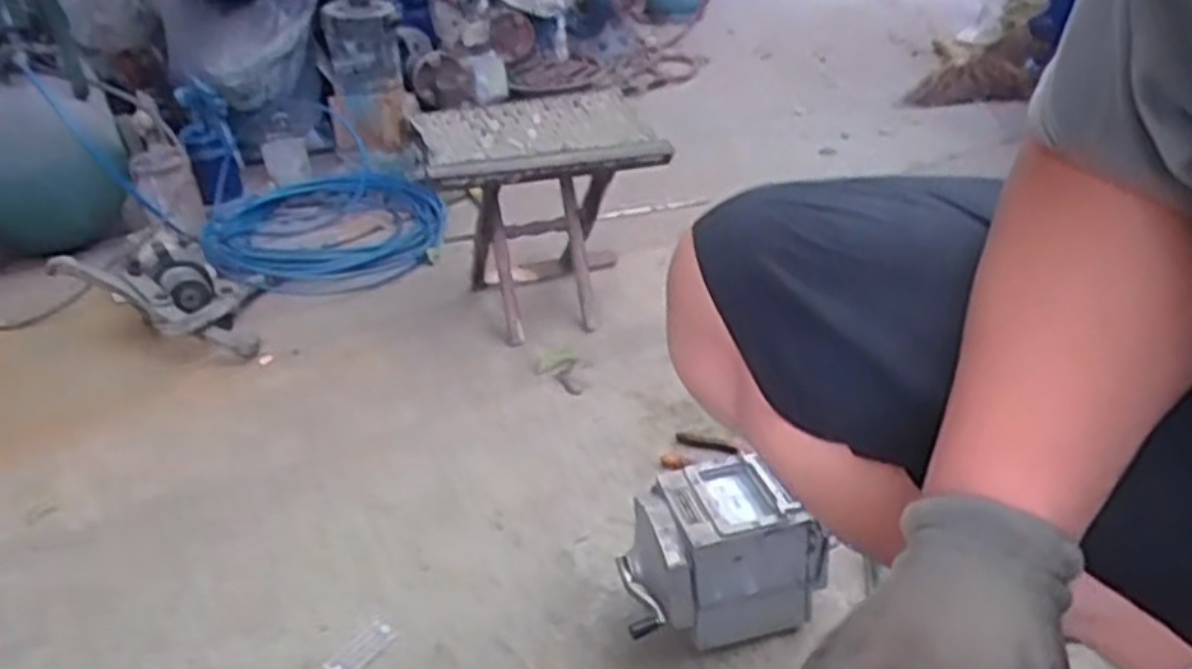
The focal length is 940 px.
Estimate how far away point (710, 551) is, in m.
0.780
